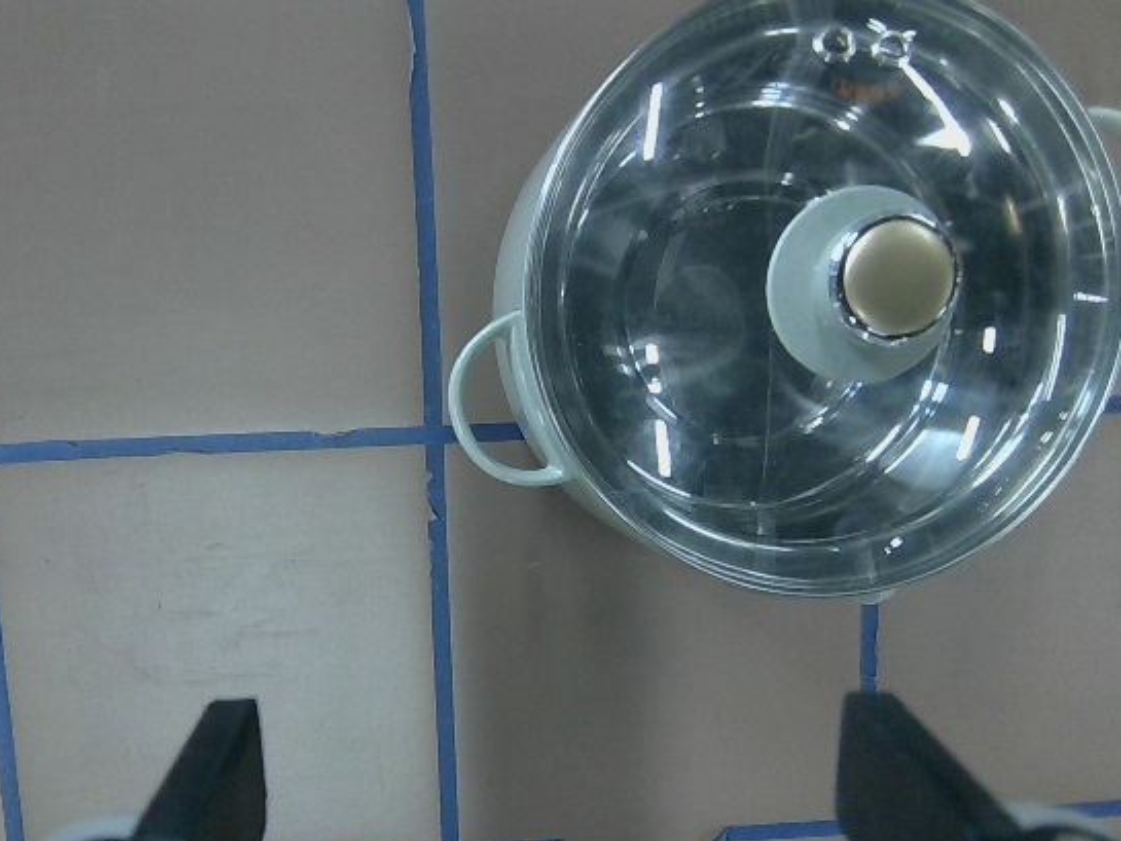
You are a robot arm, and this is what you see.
(1) The beige knob near <899, 272>: how wide? Tell me briefly.
Solution: 37 mm or so.
(2) how far away is the lid near <788, 153> from the beige knob near <899, 272>
Tell me briefly.
Solution: About 129 mm apart.
(3) Which of these is closer to the viewer: the lid near <788, 153> or the beige knob near <899, 272>? Tell me briefly.
Solution: The beige knob, by the look of it.
